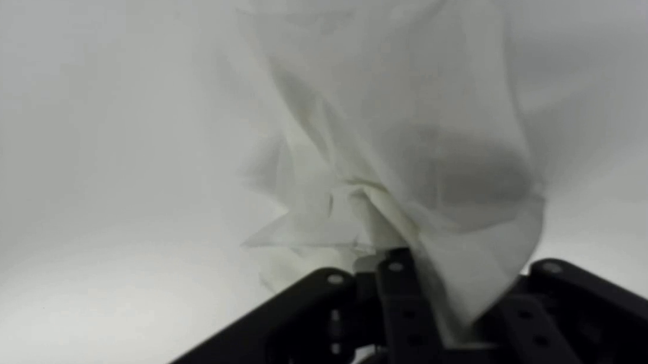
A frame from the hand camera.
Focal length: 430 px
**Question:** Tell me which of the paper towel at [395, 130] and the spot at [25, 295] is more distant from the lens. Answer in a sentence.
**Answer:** Depth comparison of the paper towel at [395, 130] and the spot at [25, 295]: the farther is the spot at [25, 295].

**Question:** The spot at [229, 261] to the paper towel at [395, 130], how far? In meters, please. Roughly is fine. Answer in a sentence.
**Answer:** Going straight from the spot at [229, 261] to the paper towel at [395, 130] covers 0.11 m.

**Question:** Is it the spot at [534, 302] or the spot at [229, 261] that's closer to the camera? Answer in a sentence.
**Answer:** Between the spot at [534, 302] and the spot at [229, 261], the one more in the foreground is the spot at [534, 302].

